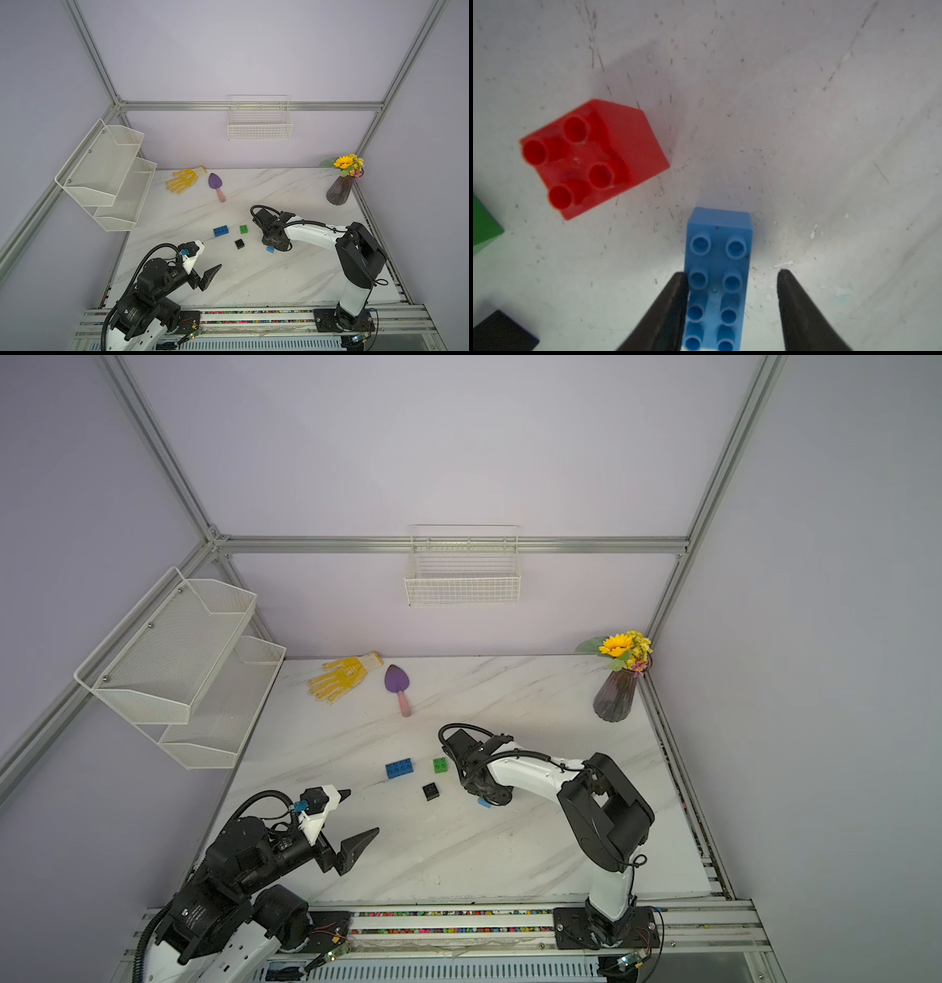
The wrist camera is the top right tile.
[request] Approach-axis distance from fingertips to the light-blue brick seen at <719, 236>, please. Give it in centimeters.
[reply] 1.0
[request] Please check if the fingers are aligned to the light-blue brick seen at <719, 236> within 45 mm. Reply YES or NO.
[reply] YES
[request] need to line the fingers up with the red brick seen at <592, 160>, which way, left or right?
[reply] left
